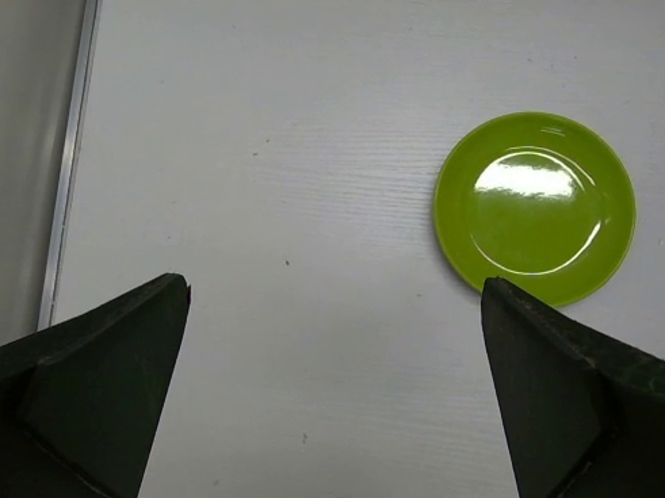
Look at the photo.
the spot at pixel (26,326) z distance from camera ... 0.473 metres.
closer one (the spot at pixel (149,112), the spot at pixel (653,256)) ... The spot at pixel (653,256).
the spot at pixel (12,218) depth ... 0.469 metres.
camera range to the spot at pixel (149,39) ... 0.469 metres.
depth at the spot at pixel (378,320) ... 0.421 metres.
distance from camera to the spot at pixel (511,112) ... 0.423 metres.
